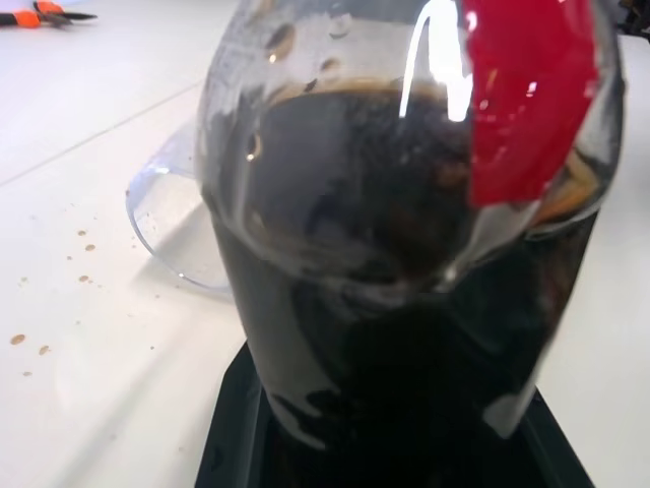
**Estimate the camera's range to the point at [20, 285]. [cm] Answer in JSON.**
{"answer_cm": 17.1}

**Is the separation between the point at [75, 141] and the camera under 40 centimetres? Answer in JSON.**
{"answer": true}

**Estimate depth: the point at [29, 455]. [cm] Answer in JSON.**
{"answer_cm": 12.0}

**Tell me the distance from the viewpoint to the point at [159, 301]. [cm] Answer in JSON.**
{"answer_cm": 16.5}

**From the camera, how far is the point at [90, 255] (cm)? Answer in JSON.**
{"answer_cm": 18.4}

**Along the viewing direction, how far away is the point at [118, 322] (cm)? Answer in JSON.**
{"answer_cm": 15.7}

